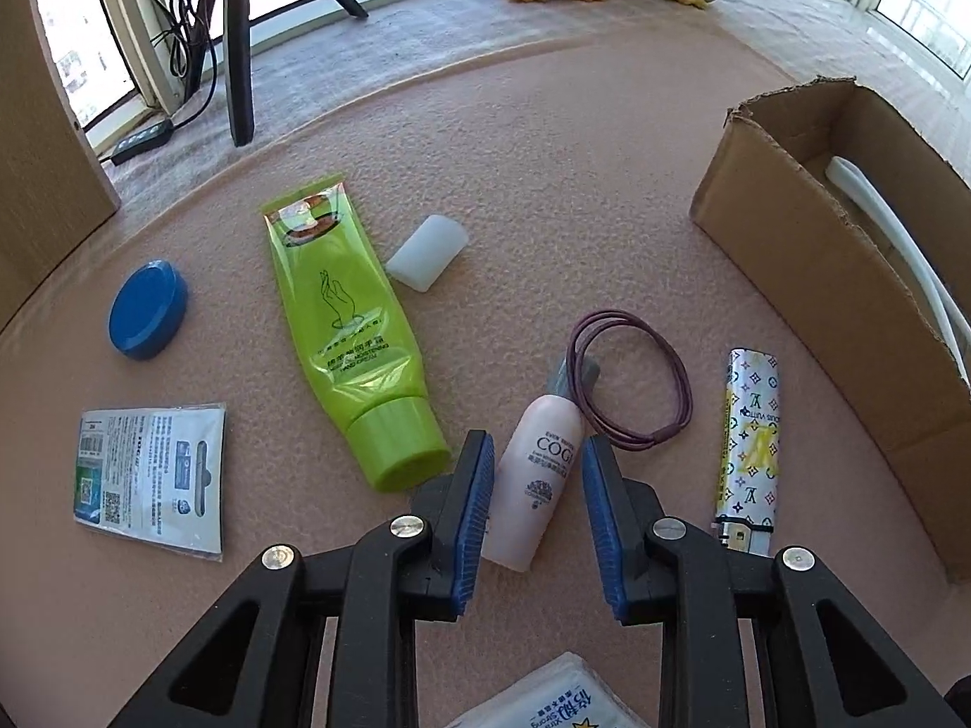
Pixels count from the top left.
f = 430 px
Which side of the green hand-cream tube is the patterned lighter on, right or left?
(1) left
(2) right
2
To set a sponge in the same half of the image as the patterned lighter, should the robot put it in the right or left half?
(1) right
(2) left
1
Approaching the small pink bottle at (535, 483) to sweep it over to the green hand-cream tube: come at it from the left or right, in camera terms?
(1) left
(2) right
2
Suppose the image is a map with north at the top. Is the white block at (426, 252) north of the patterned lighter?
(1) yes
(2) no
1
